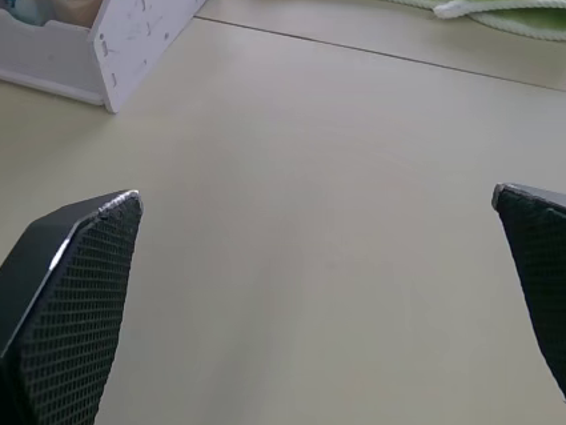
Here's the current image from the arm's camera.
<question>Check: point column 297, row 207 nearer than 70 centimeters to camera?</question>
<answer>Yes</answer>
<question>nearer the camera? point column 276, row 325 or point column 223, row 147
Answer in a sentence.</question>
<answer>Point column 276, row 325 is closer to the camera.</answer>
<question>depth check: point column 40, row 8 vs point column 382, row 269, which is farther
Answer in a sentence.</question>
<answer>Point column 40, row 8 lies farther out.</answer>
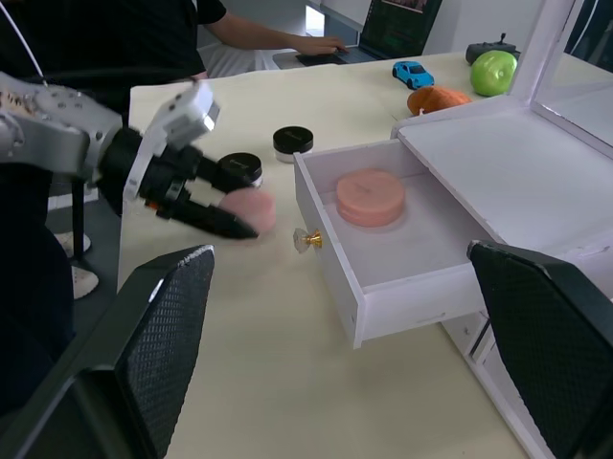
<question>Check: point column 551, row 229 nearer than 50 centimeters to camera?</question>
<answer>Yes</answer>
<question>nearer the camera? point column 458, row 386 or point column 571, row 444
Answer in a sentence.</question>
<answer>Point column 571, row 444 is closer to the camera.</answer>
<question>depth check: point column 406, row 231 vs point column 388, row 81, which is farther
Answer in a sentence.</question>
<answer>Point column 388, row 81 lies farther out.</answer>
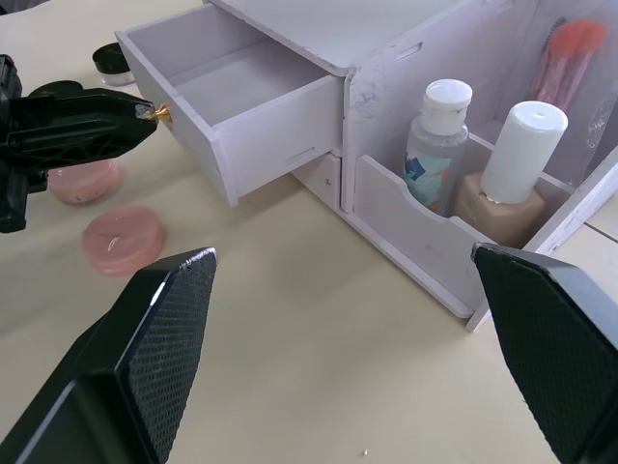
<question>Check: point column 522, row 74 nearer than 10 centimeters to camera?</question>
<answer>No</answer>
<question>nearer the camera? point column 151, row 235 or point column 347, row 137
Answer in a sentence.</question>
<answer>Point column 347, row 137 is closer to the camera.</answer>
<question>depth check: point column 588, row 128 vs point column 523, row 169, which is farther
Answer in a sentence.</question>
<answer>Point column 588, row 128 lies farther out.</answer>
